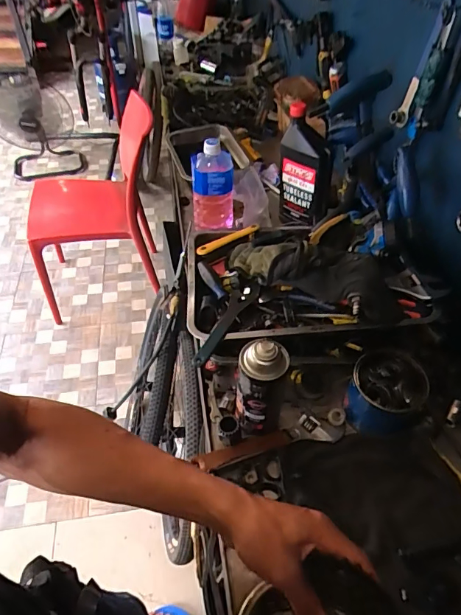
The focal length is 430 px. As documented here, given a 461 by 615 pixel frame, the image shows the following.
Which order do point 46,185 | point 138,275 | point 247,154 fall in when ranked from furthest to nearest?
point 138,275 > point 46,185 > point 247,154

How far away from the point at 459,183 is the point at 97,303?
1.617 meters

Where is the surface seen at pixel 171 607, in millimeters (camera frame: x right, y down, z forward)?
(-161, 824, 1178)

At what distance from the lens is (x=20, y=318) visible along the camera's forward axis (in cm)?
185.3

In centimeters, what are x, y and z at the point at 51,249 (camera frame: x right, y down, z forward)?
(-84.1, -27.1, 200.9)

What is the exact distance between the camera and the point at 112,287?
78.76 inches

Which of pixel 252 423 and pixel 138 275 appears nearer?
pixel 252 423

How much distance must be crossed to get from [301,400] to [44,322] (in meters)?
1.487

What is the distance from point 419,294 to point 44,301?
167.4 cm

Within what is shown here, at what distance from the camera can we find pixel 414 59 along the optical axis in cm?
70.1

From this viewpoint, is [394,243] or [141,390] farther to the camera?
[141,390]

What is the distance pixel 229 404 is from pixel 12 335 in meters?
1.532

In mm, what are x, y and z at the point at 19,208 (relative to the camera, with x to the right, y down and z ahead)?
(-1158, -544, 2350)

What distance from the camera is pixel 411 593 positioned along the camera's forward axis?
507 millimetres

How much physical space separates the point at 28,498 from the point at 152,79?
2058 mm

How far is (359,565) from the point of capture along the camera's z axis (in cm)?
38.5

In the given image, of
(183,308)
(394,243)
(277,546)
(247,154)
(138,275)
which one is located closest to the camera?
(277,546)

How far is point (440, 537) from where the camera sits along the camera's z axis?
1.794ft

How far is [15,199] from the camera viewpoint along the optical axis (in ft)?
8.086

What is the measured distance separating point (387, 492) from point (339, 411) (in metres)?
0.124

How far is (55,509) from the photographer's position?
137.6 centimetres

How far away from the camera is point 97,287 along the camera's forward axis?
78.88 inches
